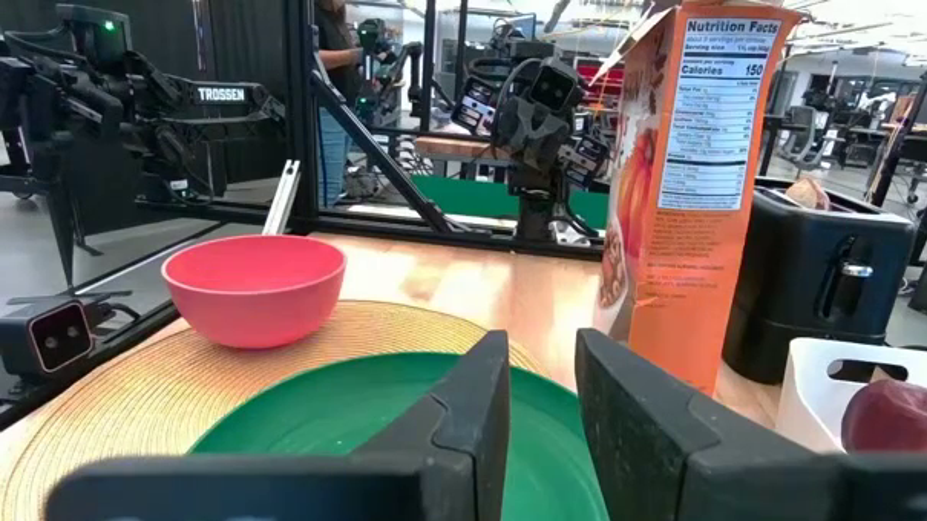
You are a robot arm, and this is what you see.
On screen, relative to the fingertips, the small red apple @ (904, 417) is lower.
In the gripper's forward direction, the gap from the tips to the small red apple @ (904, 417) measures 0.153 meters.
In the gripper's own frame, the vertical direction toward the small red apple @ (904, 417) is down.
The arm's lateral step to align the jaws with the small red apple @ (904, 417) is 0.242 meters to the right.
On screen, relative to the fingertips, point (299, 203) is higher.
